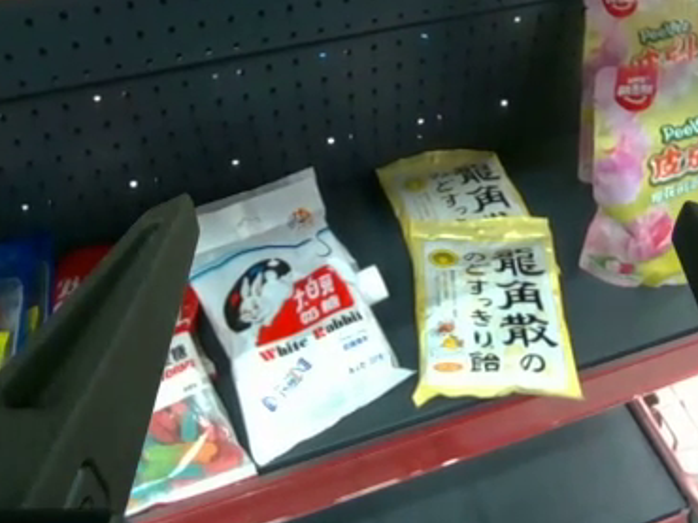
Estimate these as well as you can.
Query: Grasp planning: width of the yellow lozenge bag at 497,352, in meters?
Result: 0.12 meters
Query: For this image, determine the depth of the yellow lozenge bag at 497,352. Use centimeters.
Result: 50 centimeters
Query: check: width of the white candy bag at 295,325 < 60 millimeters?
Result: no
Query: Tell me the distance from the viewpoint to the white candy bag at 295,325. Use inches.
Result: 20 inches
